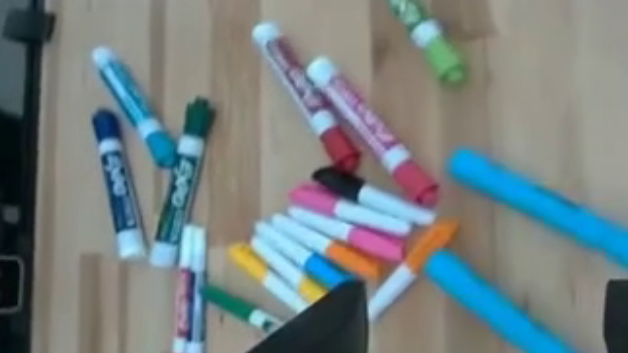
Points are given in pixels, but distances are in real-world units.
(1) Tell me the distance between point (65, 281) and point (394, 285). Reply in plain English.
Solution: 11.7 inches
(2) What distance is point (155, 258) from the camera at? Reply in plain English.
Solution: About 18.4 inches from the camera.
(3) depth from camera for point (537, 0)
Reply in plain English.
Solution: It's about 13.9 inches away.
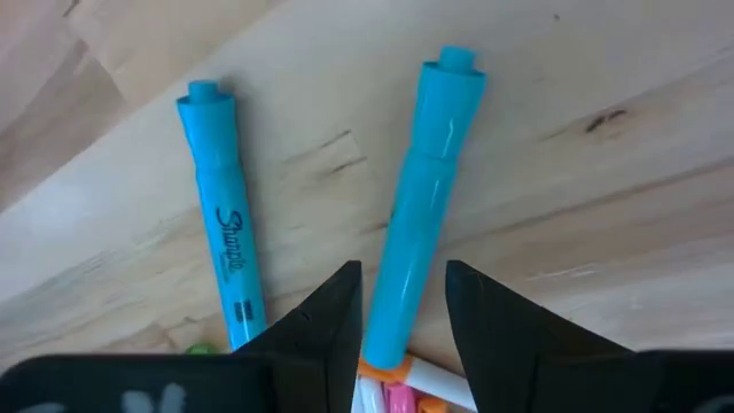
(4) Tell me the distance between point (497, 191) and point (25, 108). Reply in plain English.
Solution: 8.0 inches
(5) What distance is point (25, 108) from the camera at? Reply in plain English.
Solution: About 6.4 inches from the camera.
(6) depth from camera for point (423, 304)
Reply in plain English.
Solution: It's about 6.0 inches away.
